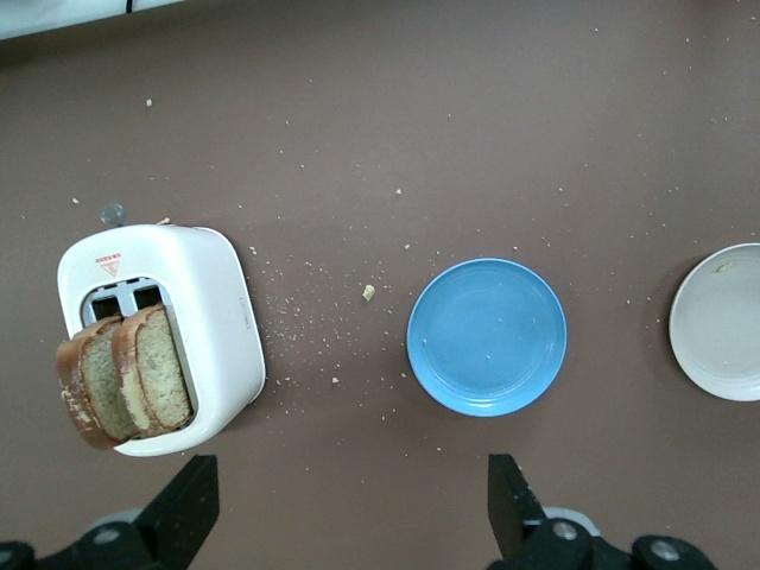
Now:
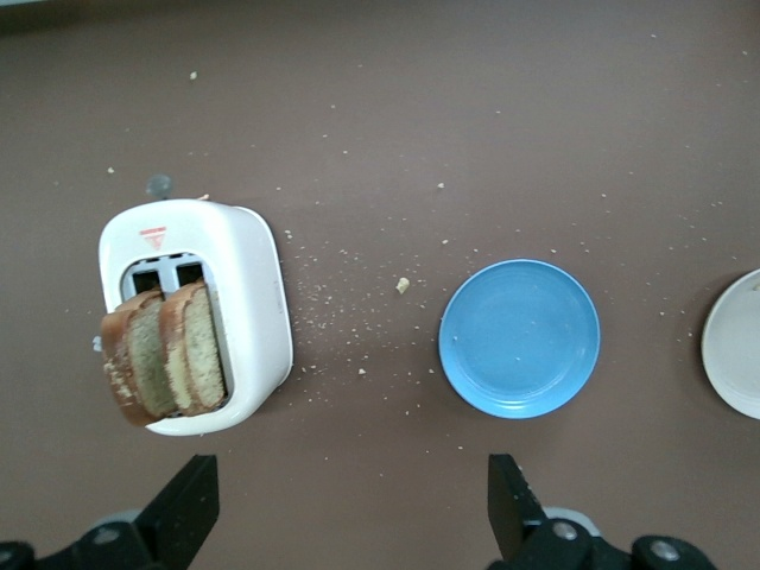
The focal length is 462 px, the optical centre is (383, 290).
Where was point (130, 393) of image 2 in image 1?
[88, 418]
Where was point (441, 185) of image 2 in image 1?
[399, 191]
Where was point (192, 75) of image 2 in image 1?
[148, 102]
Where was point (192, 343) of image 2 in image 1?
[150, 365]
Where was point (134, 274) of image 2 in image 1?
[94, 301]
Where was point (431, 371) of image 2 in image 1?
[403, 375]
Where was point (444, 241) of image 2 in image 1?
[406, 246]
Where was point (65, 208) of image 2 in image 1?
[33, 240]
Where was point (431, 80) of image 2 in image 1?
[381, 89]
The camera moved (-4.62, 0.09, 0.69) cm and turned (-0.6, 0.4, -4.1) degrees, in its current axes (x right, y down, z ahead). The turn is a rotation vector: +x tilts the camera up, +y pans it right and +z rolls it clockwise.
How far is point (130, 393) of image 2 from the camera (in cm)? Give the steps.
Match in image 1: (88, 418)
Lens distortion: small
Corrected for the turn = (88, 418) rotated by (0.6, -0.4, 4.1) degrees = (76, 392)
Shift in x = 76 - 130 = -54 px
Pixels from centre = 76 - 383 = -307 px
Depth = (focal length * move right - pixels from centre * move ahead) / shift = (462 * (-4.62) - (-307) * 0.69) / (-54) = (-2134.44 - (-211.83)) / (-54) = -1922.61 / (-54) = 35.6 cm
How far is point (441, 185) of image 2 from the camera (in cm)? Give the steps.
Match in image 1: (399, 191)
Lens distortion: small
Corrected for the turn = (399, 191) rotated by (0.6, -0.4, 4.1) degrees = (403, 187)
Shift in x = 403 - 441 = -38 px
Pixels from centre = 403 - 383 = 20 px
Depth = (focal length * move right - pixels from centre * move ahead) / shift = (462 * (-4.62) - 20 * 0.69) / (-38) = (-2134.44 - 13.8) / (-38) = -2148.24 / (-38) = 56.5 cm
